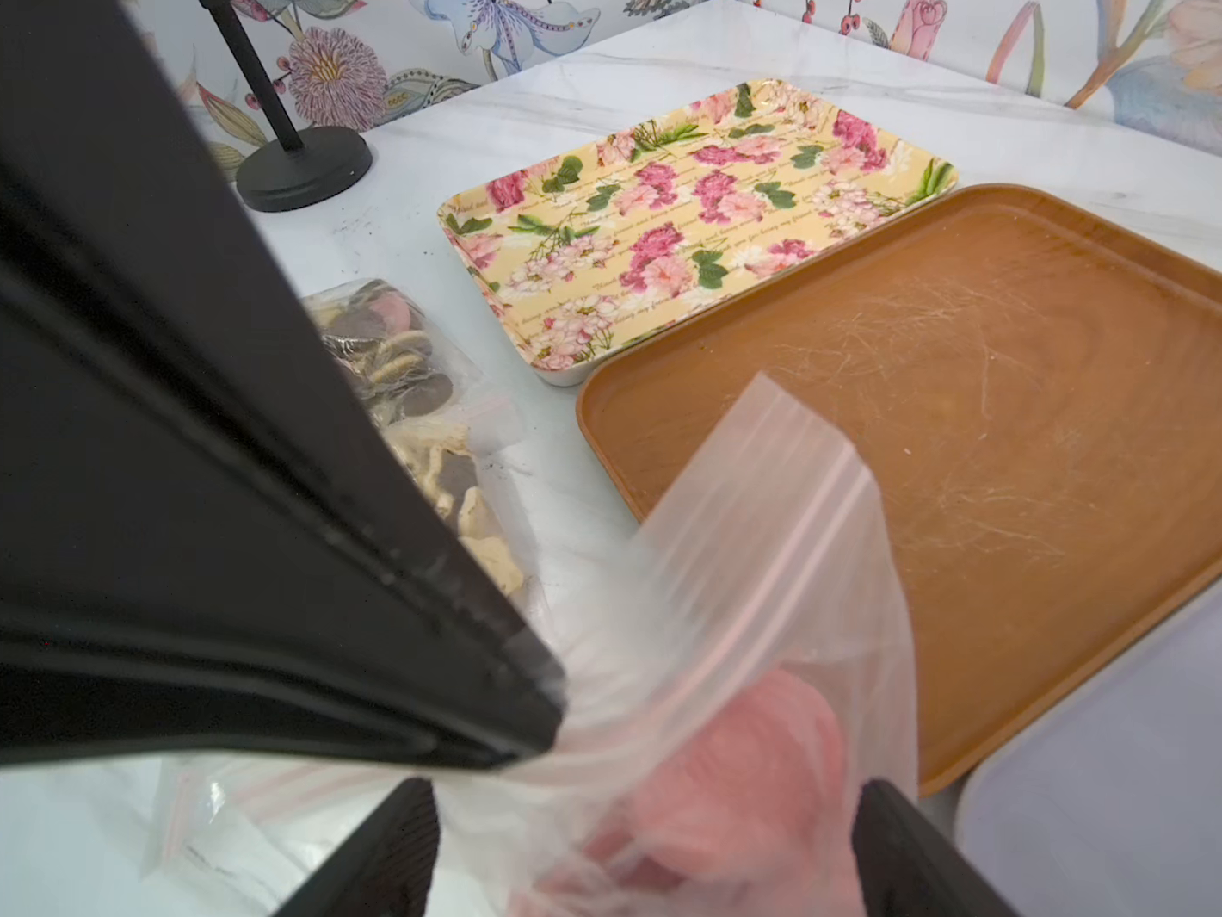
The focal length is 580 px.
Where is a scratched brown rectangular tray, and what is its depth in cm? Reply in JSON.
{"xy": [1097, 415], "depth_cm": 25.8}
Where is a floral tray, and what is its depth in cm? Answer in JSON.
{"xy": [638, 228], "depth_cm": 38.7}
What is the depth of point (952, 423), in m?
0.264
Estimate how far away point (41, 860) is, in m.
0.203
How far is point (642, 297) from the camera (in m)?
0.344
